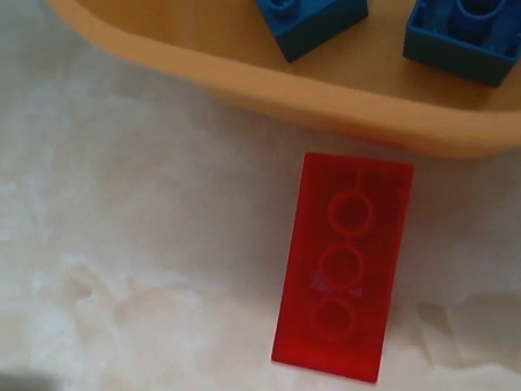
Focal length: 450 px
Considering the location of the red lego at 342,266, what displacement along the camera's left/right, up/down and forward/back would the orange container at 382,104 need to reach it? Answer in mm. No need to be exact.
Left 3 millimetres / down 32 millimetres / forward 45 millimetres

With fingers that open to 20 millimetres, is the red lego at 342,266 too wide for the gripper to close around it?
Yes

